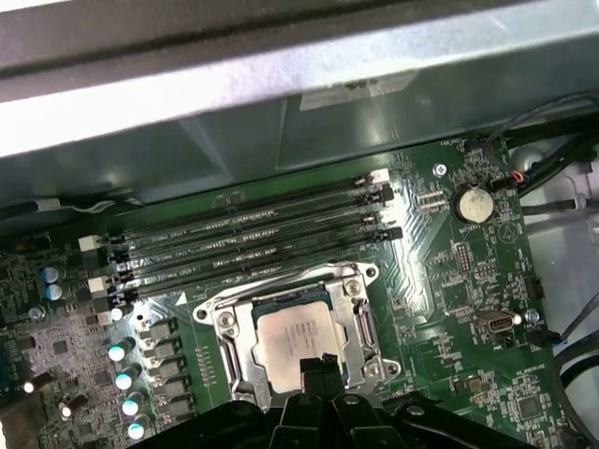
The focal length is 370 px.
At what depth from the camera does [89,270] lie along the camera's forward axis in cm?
18.2

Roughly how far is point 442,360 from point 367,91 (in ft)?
0.557

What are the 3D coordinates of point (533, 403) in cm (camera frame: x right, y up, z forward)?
(13.8, -10.2, 21.4)

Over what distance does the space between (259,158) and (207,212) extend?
62 millimetres

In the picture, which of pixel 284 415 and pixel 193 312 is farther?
pixel 193 312

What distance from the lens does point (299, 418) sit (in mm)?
96

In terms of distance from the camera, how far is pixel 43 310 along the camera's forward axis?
19.1 cm

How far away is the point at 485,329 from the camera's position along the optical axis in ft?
0.686

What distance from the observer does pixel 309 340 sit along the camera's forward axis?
0.195 metres

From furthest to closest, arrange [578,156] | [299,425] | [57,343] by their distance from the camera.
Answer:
[578,156]
[57,343]
[299,425]

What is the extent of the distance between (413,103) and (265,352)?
0.139 meters

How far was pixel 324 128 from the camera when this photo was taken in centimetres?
12.8

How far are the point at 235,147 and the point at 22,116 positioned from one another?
7.7cm

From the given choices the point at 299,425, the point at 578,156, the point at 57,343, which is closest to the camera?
the point at 299,425

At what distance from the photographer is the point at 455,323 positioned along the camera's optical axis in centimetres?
21.0

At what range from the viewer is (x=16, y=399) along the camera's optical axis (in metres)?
0.182

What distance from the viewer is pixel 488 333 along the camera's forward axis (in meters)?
0.212

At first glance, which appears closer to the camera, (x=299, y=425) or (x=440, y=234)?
(x=299, y=425)

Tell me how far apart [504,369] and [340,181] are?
0.476 ft

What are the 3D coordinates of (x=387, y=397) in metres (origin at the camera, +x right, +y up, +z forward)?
(0.050, -0.094, 0.206)

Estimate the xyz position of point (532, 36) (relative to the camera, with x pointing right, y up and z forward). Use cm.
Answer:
(3.7, 3.0, 5.7)

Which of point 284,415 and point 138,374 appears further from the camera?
point 138,374

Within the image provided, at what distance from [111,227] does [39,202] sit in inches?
1.90
